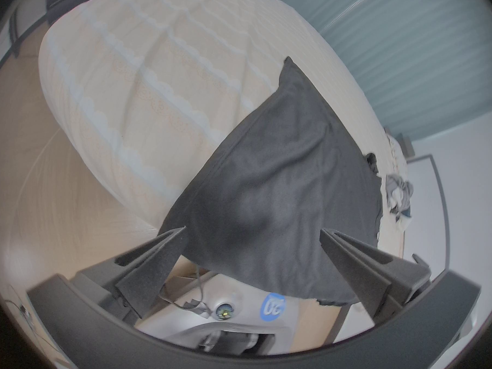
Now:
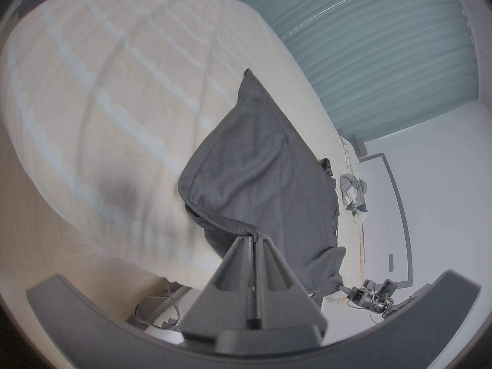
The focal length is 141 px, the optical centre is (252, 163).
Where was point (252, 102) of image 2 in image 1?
[294, 87]
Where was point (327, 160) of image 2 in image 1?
[372, 155]
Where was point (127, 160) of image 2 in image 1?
[171, 128]
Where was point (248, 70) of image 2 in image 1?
[288, 58]
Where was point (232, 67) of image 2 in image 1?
[272, 55]
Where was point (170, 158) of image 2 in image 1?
[212, 130]
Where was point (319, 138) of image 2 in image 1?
[364, 132]
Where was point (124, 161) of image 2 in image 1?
[167, 128]
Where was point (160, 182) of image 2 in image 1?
[200, 150]
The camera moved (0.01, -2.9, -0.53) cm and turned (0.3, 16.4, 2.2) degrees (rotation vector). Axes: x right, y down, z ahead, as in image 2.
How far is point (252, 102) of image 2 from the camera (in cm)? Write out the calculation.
In image 1: (294, 87)
Lens distortion: too large to triangulate
Estimated depth ≈ 28.0 cm
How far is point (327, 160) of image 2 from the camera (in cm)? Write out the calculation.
In image 1: (372, 155)
Lens distortion: too large to triangulate
Estimated depth ≈ 52.4 cm
